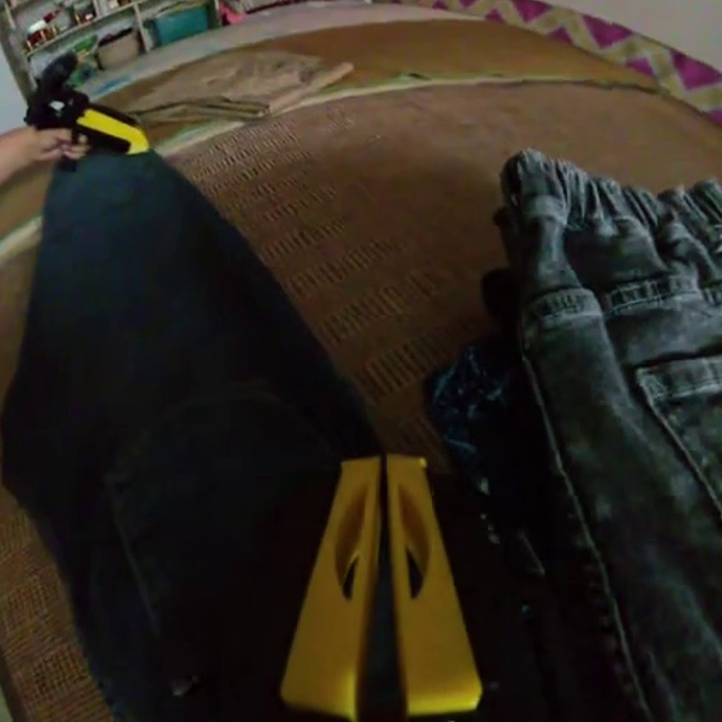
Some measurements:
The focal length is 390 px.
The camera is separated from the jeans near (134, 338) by 39.6 centimetres.
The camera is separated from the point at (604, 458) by 17.9 centimetres.
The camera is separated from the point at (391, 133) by 65.2 centimetres.
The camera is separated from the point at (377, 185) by 54.5 centimetres.
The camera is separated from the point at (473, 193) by 52.8 centimetres.
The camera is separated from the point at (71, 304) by 45.1 centimetres.
